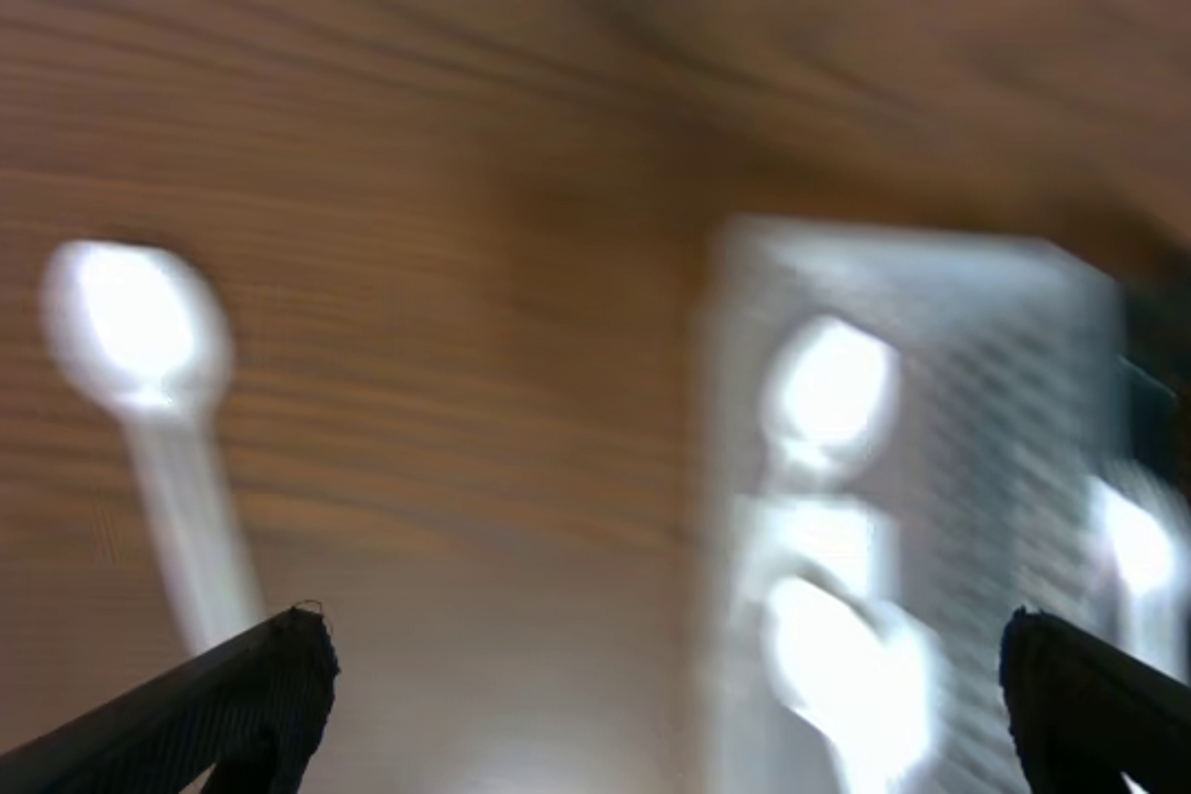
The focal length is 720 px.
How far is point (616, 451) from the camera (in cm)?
30.7
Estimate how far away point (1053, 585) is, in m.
0.277
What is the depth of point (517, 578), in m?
0.293
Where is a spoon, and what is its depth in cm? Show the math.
Location: (133, 318)
Edge pixels: (95, 240), (259, 599)
Size in the image = sqrt((259 - 95)^2 + (599 - 240)^2) = 395 px
Actual size: about 15.5 cm
Depth = focal length * actual size / size in the image = 720 * 15.5 / 395 = 28.3 cm
